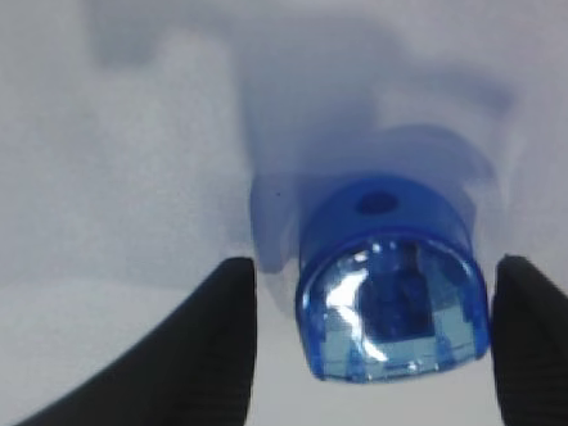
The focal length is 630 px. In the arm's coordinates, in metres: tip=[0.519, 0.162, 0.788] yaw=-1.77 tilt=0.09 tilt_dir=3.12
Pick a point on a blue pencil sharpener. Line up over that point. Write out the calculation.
Blue pencil sharpener: at (392, 302)
Going straight down, the gripper lands at: (375, 304)
Gap right in the image ~ 0.003 m
Gap up in the image ~ 0.005 m
Image right, in the arm's axes = (cos(yaw), sin(yaw)) = (cos(-1.77), sin(-1.77)) = (-0.198, -0.980)
Image up, in the arm's axes = (-sin(yaw), cos(yaw)) = (0.980, -0.198)
Move = gap right * image right + gap up * image up = 0.003 * (-0.198, -0.980) + 0.005 * (0.980, -0.198) = (0.004, -0.004) m
New position = tip + move = (0.519, 0.162) + (0.004, -0.004) = (0.523, 0.158) m
Distance to move = sqrt(0.004**2 + (-0.004)**2) = 0.006 m
Lined up before the move (within 0.02 m)? 0.006 < 0.02, so yes
